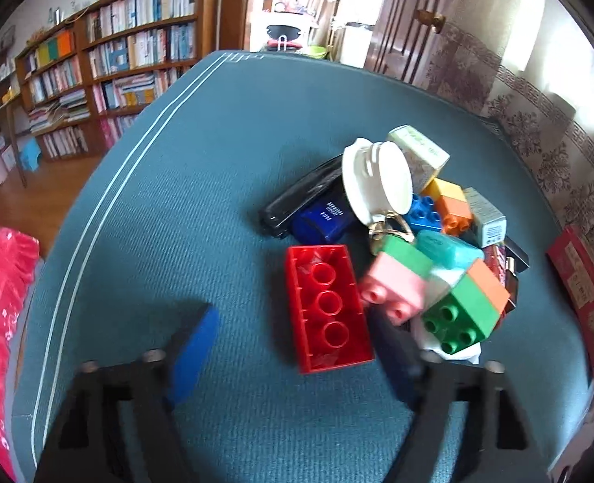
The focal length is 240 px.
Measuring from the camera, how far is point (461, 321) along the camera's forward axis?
8.8 centimetres

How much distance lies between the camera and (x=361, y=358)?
0.098 meters

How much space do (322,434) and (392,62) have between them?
1135mm

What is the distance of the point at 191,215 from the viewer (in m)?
0.149

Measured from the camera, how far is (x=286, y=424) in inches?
3.57

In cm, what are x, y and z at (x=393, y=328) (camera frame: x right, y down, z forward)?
(4.1, 3.6, 9.1)

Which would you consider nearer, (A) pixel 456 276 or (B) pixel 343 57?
(A) pixel 456 276

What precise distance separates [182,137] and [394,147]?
18.5 cm

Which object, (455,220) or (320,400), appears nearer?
(320,400)

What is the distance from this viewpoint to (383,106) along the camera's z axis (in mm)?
306

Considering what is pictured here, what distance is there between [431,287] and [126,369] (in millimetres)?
139

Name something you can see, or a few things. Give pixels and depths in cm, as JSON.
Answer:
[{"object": "white lid", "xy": [377, 178], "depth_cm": 13.5}, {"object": "teal table", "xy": [216, 146], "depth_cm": 19.3}, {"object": "black stapler", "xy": [294, 201], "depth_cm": 13.8}, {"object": "pink-and-green brick", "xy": [397, 280], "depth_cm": 11.0}, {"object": "blue case", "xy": [326, 217], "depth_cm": 14.0}, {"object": "red brick", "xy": [326, 308], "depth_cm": 11.1}]

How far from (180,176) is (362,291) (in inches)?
6.05

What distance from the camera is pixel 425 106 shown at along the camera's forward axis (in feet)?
1.200

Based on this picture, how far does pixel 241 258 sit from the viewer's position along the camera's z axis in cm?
13.8

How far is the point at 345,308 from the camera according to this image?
0.112 metres

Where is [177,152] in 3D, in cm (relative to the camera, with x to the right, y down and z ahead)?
(-10.4, -7.9, 18.3)

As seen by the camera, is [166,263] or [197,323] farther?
[166,263]
